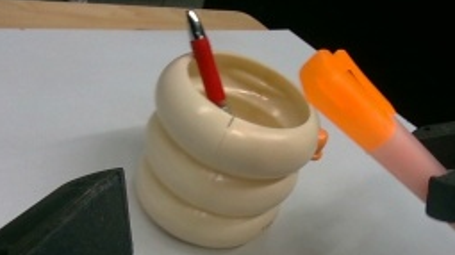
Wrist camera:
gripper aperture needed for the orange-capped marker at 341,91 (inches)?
0.8 in
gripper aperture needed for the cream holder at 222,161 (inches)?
3.7 in
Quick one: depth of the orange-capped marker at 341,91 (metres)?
0.134 m
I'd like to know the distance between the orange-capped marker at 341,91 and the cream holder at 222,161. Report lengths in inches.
3.6 in
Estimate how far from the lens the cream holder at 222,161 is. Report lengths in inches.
8.1 in
